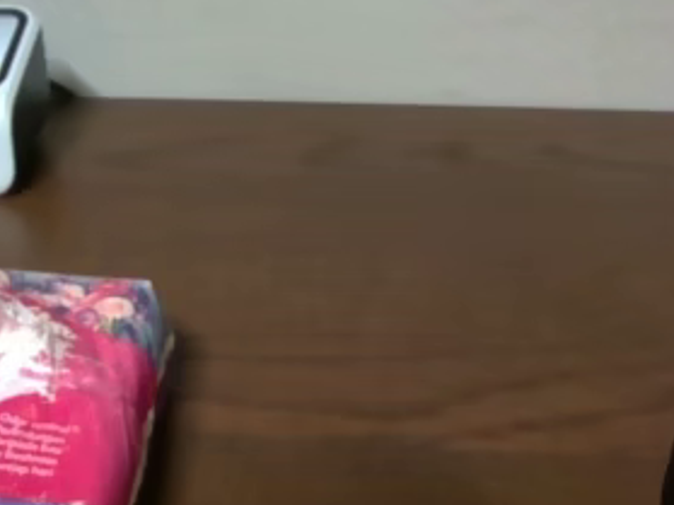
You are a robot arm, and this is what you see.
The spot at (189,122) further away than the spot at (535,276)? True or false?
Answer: true
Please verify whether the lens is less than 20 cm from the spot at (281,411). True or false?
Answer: false
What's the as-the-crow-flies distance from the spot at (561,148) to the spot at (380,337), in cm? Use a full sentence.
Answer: distance from the spot at (561,148) to the spot at (380,337) is roughly 24.8 cm
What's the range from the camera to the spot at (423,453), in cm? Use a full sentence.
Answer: The depth of the spot at (423,453) is 32.0 cm.
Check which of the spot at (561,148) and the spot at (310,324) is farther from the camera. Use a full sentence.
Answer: For the spot at (561,148) versus the spot at (310,324), the deeper object is the spot at (561,148).
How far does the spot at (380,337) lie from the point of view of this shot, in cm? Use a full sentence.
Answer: The camera is separated from the spot at (380,337) by 37.8 cm.
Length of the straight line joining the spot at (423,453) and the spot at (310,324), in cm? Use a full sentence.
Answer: Measured point to point, the spot at (423,453) and the spot at (310,324) are 9.0 cm apart.
